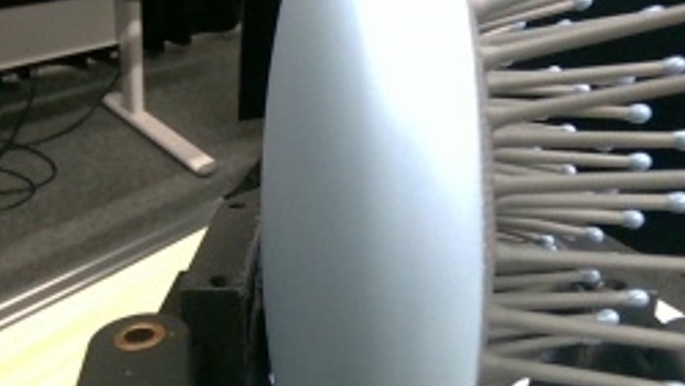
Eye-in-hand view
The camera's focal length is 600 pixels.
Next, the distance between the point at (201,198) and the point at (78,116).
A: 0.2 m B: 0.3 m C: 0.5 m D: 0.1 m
C
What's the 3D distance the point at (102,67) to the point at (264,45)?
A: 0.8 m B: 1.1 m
A
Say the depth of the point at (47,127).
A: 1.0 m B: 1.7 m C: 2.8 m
B
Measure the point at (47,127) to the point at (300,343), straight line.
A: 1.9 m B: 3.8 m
A
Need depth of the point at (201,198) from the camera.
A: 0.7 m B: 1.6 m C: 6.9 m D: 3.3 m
B
